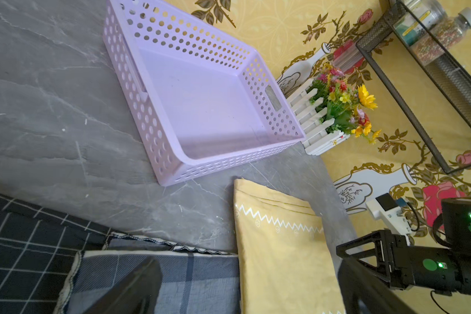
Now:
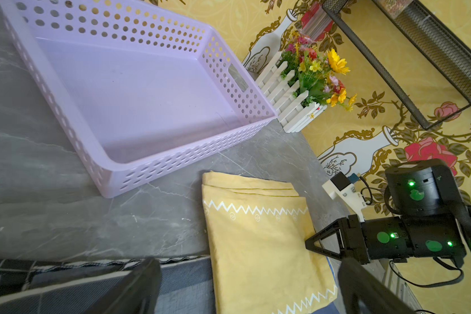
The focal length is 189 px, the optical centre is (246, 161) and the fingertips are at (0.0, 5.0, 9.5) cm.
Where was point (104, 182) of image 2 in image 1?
[168, 172]
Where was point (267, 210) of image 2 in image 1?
[286, 223]
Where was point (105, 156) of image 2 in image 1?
[181, 150]
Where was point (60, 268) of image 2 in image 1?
[129, 237]
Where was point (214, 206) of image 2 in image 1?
[244, 210]
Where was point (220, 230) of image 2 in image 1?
[247, 234]
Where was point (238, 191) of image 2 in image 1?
[263, 201]
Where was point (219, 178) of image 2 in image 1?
[249, 186]
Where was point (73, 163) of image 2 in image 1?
[139, 151]
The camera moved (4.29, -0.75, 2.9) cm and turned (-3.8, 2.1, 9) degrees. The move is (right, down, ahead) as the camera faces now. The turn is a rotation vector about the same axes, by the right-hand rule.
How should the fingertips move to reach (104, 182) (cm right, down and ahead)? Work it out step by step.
Match in image 1: (168, 172)
Lens distortion: small
Corrected for the turn = (168, 172) rotated by (3.8, -2.1, -9) degrees = (162, 172)
Parallax in x = 162 - 104 = 58 px
Pixels from centre = 162 - 246 = -84 px
Depth = (focal length * move right - pixels from centre * move ahead) / parallax = (189 * 4.29 - (-84) * 2.9) / 58 = (810.81 - (-243.6)) / 58 = 1054.41 / 58 = 18.2 cm
Right of the camera = (x - centre x) * depth / focal length = (104 - 246) * 18.2 / 189 = -13.7 cm
Down from the camera = (y - centre y) * depth / focal length = (182 - 161) * 18.2 / 189 = 2.0 cm
From the fingertips = (right, down, depth) - fingertips = (-13.7, 2.0, 18.2) - (0.0, 5.0, 9.5) = (-13.7, -3.0, 8.7) cm
Between the fingers? no
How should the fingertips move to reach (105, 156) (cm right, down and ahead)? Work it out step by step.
Match in image 1: (181, 150)
Lens distortion: small
Corrected for the turn = (181, 150) rotated by (3.8, -2.1, -9) degrees = (171, 148)
Parallax in x = 171 - 105 = 66 px
Pixels from centre = 171 - 246 = -75 px
Depth = (focal length * move right - pixels from centre * move ahead) / parallax = (189 * 4.29 - (-75) * 2.9) / 66 = (810.81 - (-217.5)) / 66 = 1028.31 / 66 = 15.6 cm
Right of the camera = (x - centre x) * depth / focal length = (105 - 246) * 15.6 / 189 = -11.6 cm
Down from the camera = (y - centre y) * depth / focal length = (156 - 161) * 15.6 / 189 = -0.4 cm
From the fingertips = (right, down, depth) - fingertips = (-11.6, -0.4, 15.6) - (0.0, 5.0, 9.5) = (-11.6, -5.4, 6.1) cm
Between the fingers? no
